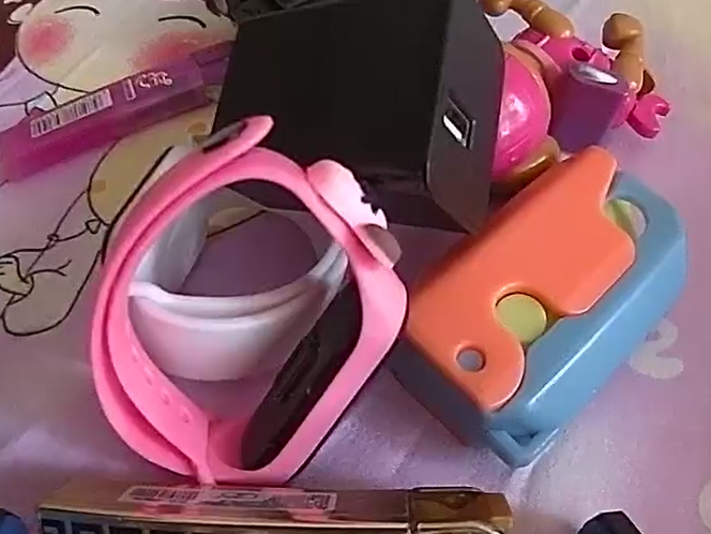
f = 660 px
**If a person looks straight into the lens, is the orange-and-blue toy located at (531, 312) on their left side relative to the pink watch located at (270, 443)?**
yes

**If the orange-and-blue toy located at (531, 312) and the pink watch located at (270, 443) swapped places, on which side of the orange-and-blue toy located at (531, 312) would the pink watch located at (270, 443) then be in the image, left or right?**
right

